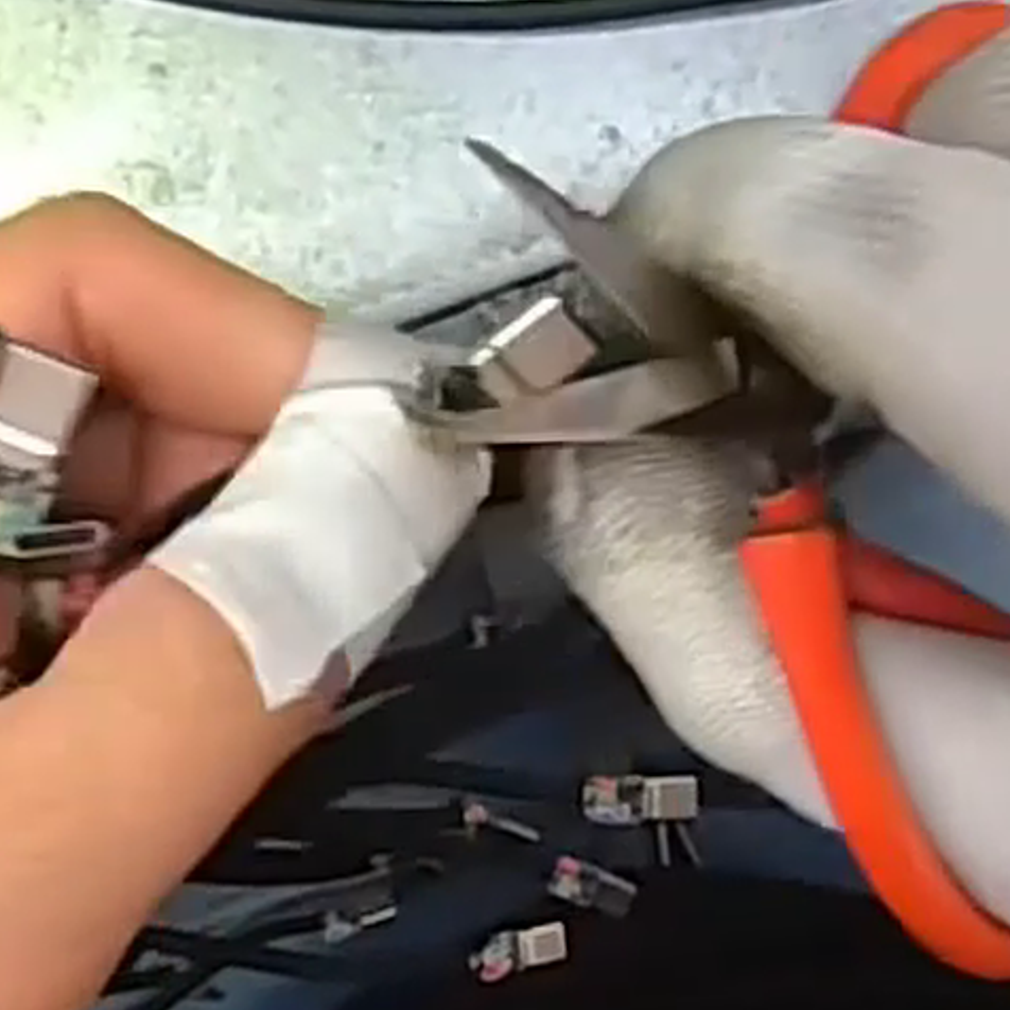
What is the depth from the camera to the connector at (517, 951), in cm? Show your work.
Opposite edges: (467, 965), (567, 936)
Real size parallel to the image plane ≈ 2.1 cm
Size in the image = √((567 - 467)² + (965 - 936)²) = 104 px
Focal length ≈ 1670 px
Distance from the camera = focal length · real size / size in the image = 1670 · 2.1 / 104 = 33.7 cm
